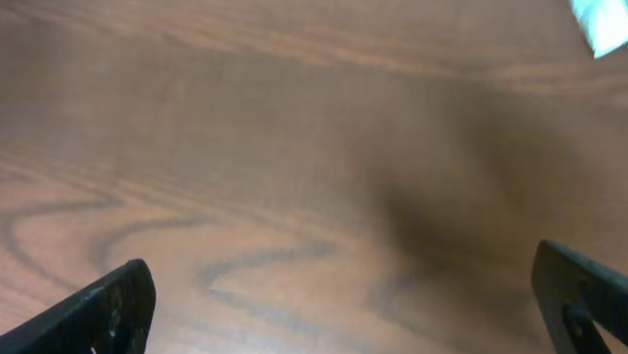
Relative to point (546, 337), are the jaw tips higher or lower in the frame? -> higher
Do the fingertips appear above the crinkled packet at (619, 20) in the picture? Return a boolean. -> false
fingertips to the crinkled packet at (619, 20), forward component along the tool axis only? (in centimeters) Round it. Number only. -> 29
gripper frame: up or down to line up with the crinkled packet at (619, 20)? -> up
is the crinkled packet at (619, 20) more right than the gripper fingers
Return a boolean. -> true
